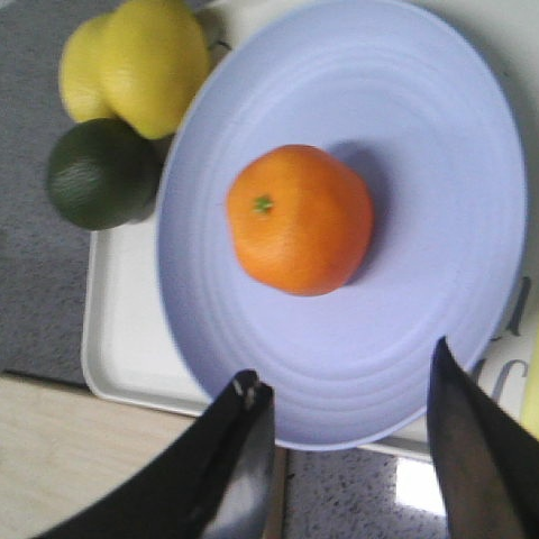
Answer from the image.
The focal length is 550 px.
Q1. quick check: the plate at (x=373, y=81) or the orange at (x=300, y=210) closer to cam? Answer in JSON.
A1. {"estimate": "orange"}

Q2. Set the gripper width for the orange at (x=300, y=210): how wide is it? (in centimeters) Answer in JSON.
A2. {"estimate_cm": 6.9}

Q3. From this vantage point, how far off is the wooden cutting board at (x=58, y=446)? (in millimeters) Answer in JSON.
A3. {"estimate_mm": 391}

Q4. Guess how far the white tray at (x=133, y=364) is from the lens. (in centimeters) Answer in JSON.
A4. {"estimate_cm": 37.8}

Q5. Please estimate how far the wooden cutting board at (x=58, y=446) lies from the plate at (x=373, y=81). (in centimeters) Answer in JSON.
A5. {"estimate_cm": 32.5}

